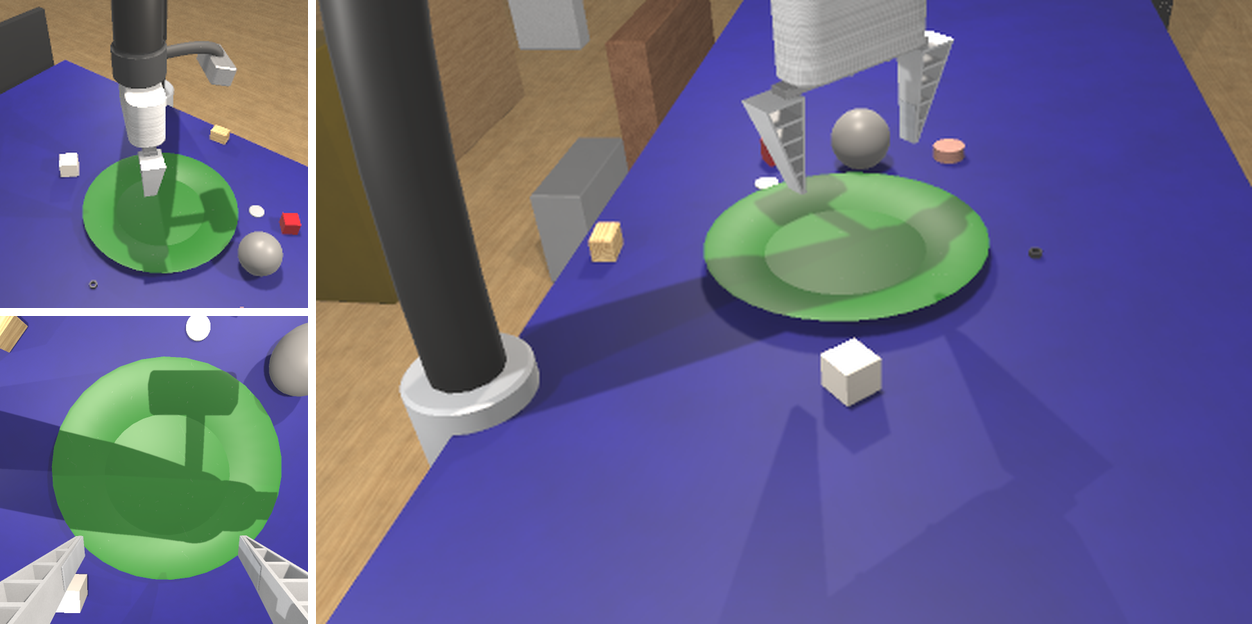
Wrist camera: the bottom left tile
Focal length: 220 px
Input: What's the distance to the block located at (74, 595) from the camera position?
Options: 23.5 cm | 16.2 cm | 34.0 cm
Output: 23.5 cm
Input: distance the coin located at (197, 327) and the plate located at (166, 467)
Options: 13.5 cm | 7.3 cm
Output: 13.5 cm
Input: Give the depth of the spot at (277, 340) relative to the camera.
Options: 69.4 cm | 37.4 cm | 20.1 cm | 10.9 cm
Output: 20.1 cm
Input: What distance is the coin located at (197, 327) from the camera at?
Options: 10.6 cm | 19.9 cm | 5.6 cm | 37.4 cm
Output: 19.9 cm
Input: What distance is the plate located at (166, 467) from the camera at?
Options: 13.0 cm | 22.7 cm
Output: 22.7 cm
